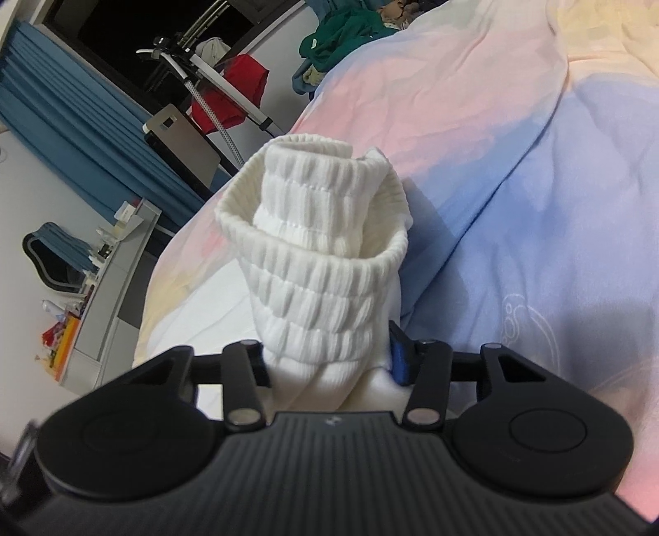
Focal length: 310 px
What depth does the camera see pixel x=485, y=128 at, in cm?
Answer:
21.5 centimetres, roughly.
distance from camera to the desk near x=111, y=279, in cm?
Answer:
About 128.3 centimetres from the camera.
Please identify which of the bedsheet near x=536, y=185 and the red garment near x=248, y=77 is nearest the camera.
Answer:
That would be the bedsheet.
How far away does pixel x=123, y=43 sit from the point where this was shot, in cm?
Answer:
Roughly 131.8 centimetres.
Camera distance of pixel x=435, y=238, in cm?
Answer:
It's roughly 19.3 centimetres from the lens.
